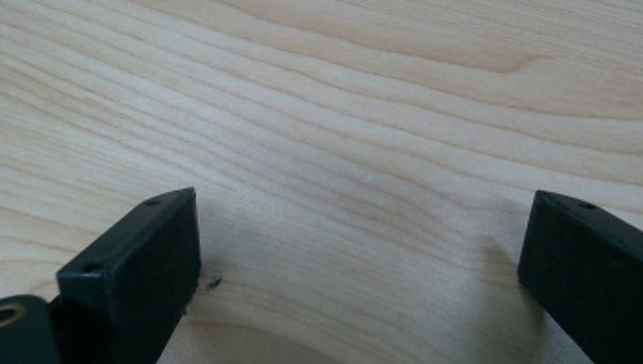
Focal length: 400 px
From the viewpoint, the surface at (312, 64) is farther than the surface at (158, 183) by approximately 22 mm.
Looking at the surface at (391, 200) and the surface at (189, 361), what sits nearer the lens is the surface at (189, 361).
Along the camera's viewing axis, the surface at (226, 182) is 114 mm out.
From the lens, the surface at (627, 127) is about 123 mm away.
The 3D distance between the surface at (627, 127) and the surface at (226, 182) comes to 123 mm.
